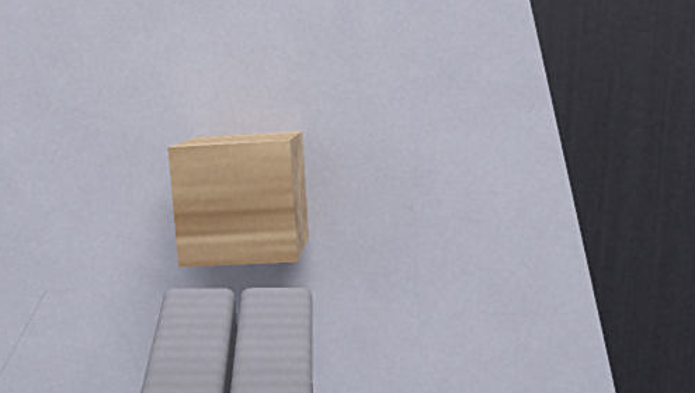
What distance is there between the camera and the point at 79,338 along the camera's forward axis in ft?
0.576

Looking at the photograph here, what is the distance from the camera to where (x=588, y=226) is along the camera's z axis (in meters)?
0.168

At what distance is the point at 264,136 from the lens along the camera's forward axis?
0.157 metres

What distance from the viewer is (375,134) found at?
166 millimetres

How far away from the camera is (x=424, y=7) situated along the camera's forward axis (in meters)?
0.162

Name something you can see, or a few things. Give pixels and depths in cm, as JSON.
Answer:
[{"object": "block", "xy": [239, 200], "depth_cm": 14.8}]

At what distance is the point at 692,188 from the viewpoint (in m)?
0.165

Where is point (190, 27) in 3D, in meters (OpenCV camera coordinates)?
(-0.030, -0.033, 0.165)

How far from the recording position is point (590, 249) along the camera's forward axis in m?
0.168

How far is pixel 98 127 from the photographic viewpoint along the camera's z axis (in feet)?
0.553
